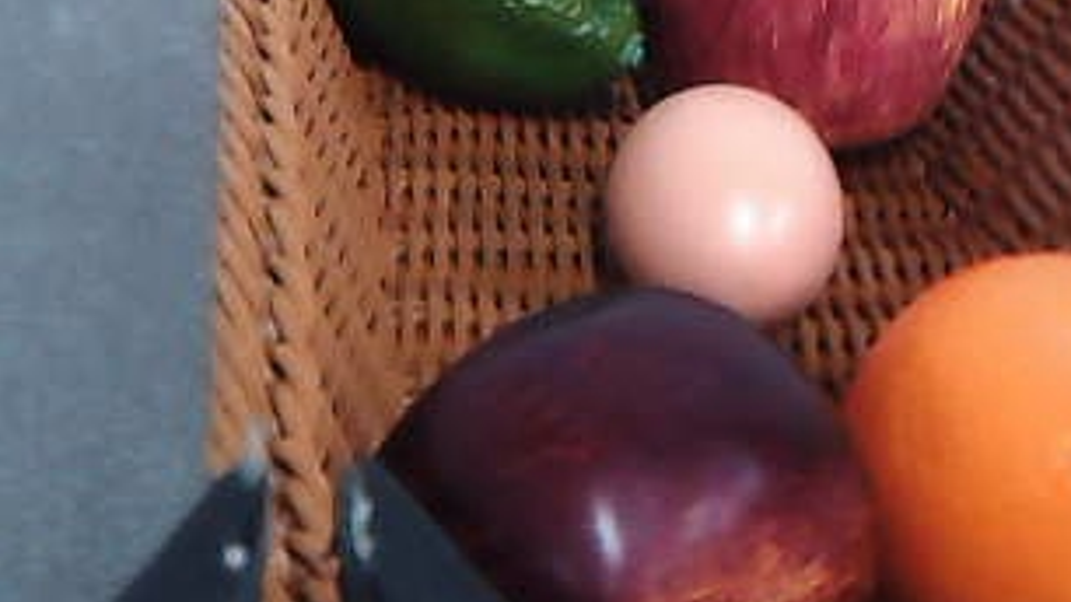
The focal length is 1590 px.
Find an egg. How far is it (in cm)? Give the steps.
Pixel: (719, 183)
Endpoints: (617, 160), (840, 233)
Apparent size = √((840 - 617)² + (233 - 160)²) = 235 px
True size ≈ 4.3 cm
Distance = focal length × true size / apparent size = 1590 × 4.3 / 235 = 29.1 cm
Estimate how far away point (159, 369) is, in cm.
30.9
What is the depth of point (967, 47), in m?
0.374
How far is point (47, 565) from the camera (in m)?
0.267
